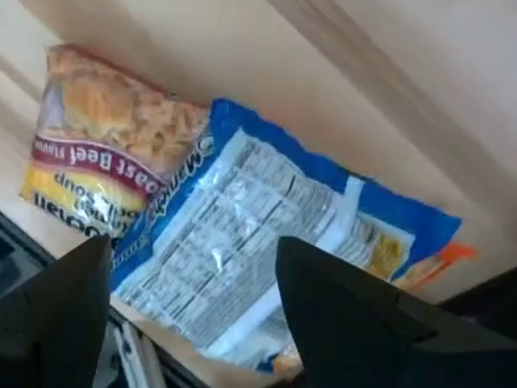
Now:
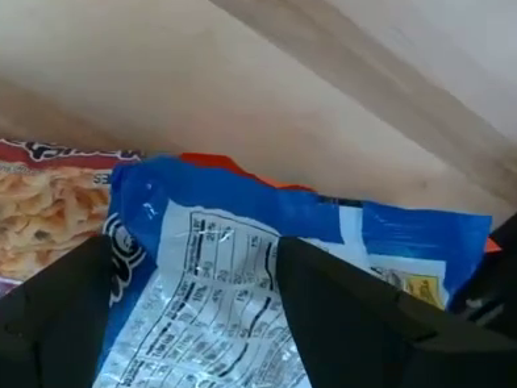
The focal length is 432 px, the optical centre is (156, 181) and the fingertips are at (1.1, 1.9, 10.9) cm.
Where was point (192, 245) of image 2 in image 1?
[244, 152]
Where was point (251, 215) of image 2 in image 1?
[287, 155]
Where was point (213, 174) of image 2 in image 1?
[270, 126]
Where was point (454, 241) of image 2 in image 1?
[427, 226]
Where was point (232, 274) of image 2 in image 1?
[262, 176]
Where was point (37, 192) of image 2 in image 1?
[165, 110]
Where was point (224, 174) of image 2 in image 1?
[277, 130]
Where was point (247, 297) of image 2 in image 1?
[268, 197]
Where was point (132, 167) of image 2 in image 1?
[222, 101]
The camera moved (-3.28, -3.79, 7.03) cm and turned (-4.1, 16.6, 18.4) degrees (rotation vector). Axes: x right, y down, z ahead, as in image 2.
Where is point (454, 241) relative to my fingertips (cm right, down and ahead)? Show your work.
Same point in image 1: (427, 226)
Lens distortion: small
Without the rotation = (427, 226) rotated by (4.1, -16.6, -18.4) degrees = (273, 133)
Disparity in x = 273 - 454 = -181 px
Pixels from centre = 273 - 156 = 117 px
Depth = (focal length × move right - pixels from centre × move ahead) / disparity = (432 × (-3.28) - 117 × 7.03) / (-181) = (-1416.96 - 822.51) / (-181) = -2239.47 / (-181) = 12.4 cm
Right of the camera = (x - centre x) × depth / focal length = (454 - 156) × 12.4 / 432 = 8.6 cm
Down from the camera = (y - centre y) × depth / focal length = (241 - 181) × 12.4 / 432 = 1.7 cm
From the fingertips = (right, down, depth) - fingertips = (8.6, 1.7, 12.4) - (1.1, 1.9, 10.9) = (7.5, -0.2, 1.5) cm
Between the fingers? no
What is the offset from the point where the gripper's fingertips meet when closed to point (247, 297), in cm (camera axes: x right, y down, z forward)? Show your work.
Same point in image 1: (268, 197)
Lens distortion: small
Without the rotation = (268, 197) rotated by (4.1, -16.6, -18.4) degrees = (137, 151)
Disparity in y = 151 - 297 = -146 px
Pixels from centre = 151 - 181 = -30 px
Depth = (focal length × move down - pixels from centre × move ahead) / disparity = (432 × (-3.79) - (-30) × 7.03) / (-146) = (-1637.28 - (-210.9)) / (-146) = -1426.38 / (-146) = 9.8 cm
Right of the camera = (x - centre x) × depth / focal length = (247 - 156) × 9.8 / 432 = 2.1 cm
Down from the camera = (y - centre y) × depth / focal length = (297 - 181) × 9.8 / 432 = 2.6 cm
From the fingertips = (right, down, depth) - fingertips = (2.1, 2.6, 9.8) - (1.1, 1.9, 10.9) = (1.0, 0.7, -1.1) cm
Between the fingers? yes
